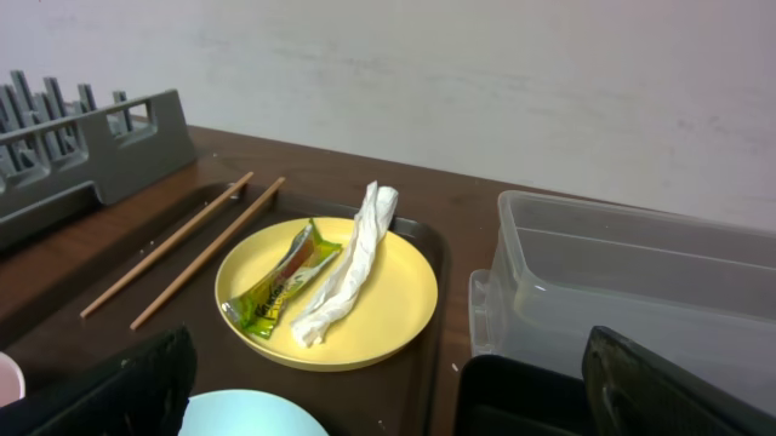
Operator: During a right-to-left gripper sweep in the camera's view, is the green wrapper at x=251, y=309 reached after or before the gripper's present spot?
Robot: after
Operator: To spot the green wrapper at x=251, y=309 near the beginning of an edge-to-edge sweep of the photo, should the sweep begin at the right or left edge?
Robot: left
